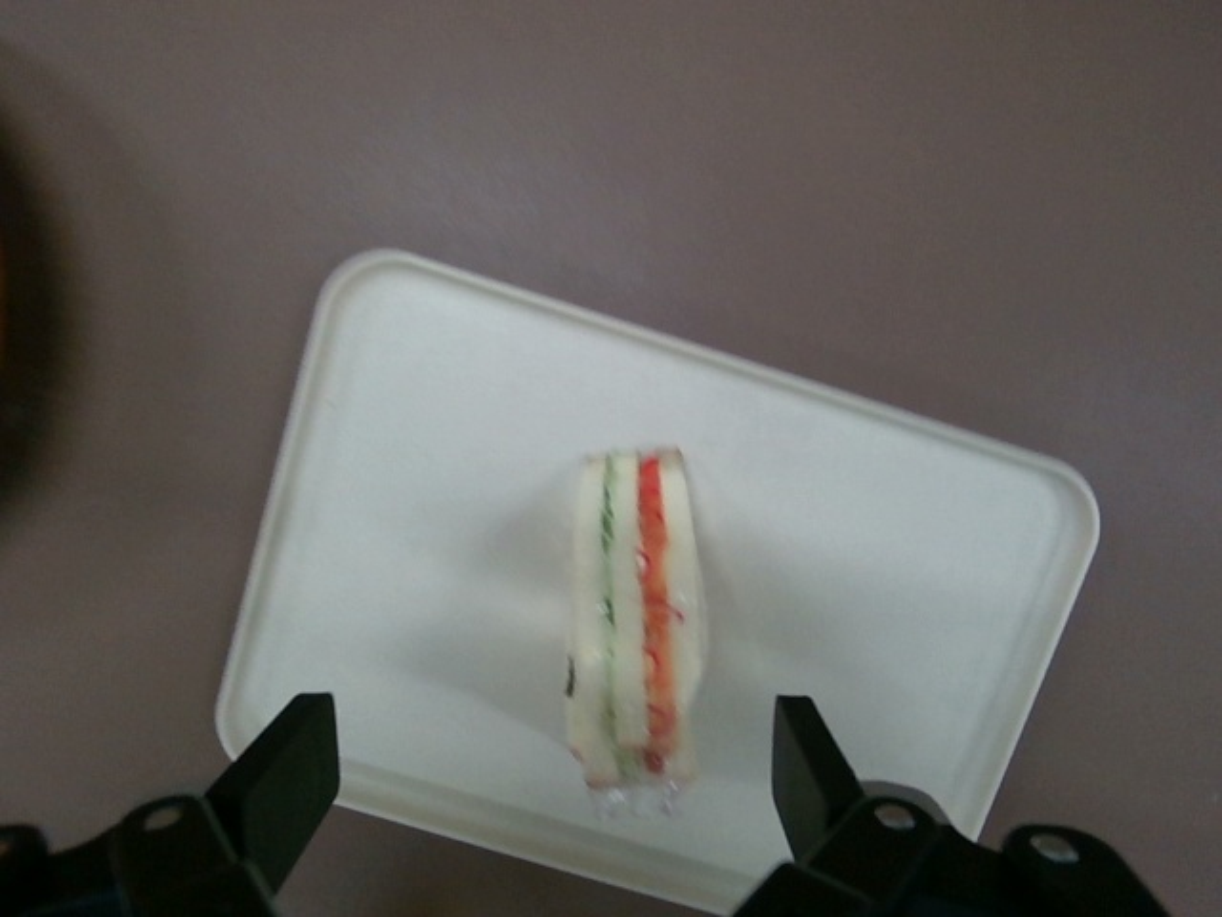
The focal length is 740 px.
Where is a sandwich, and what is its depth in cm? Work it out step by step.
Location: (636, 612)
Endpoints: (629, 787), (647, 451)
Size in the image = sqrt((647 - 629)^2 + (787 - 451)^2) = 336 px
Real size: about 14.7 cm
Distance = focal length * real size / size in the image = 740 * 14.7 / 336 = 32.4 cm
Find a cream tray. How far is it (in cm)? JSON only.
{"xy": [860, 535], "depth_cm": 35.8}
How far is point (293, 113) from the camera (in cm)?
33.6
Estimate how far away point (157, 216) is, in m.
0.342
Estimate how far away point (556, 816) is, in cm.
37.5
